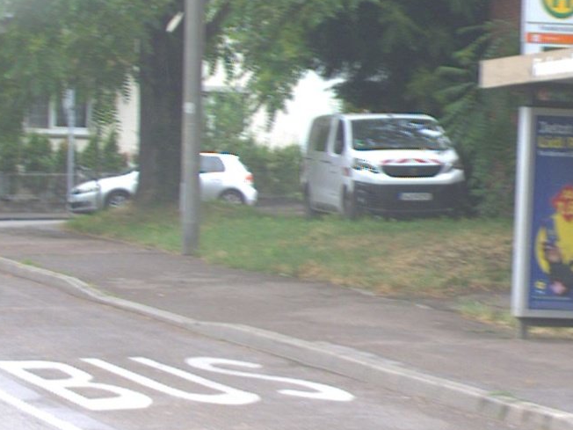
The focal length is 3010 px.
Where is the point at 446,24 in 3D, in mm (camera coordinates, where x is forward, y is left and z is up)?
(53932, -2855, 3386)

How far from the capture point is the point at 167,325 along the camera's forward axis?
1210 inches

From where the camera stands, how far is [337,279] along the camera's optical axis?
36.7 meters

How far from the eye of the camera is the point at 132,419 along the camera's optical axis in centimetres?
2085

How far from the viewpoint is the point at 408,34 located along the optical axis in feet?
179

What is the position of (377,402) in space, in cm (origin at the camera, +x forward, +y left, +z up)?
(2170, -66, -134)

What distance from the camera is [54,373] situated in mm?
24745

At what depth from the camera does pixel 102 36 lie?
55.4 m

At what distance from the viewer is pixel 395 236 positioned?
134ft

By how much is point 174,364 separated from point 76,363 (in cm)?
84

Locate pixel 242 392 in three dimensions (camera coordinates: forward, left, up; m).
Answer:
(22.71, 0.34, -1.33)

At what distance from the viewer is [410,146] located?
1897 inches

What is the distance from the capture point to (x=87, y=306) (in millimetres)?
33641
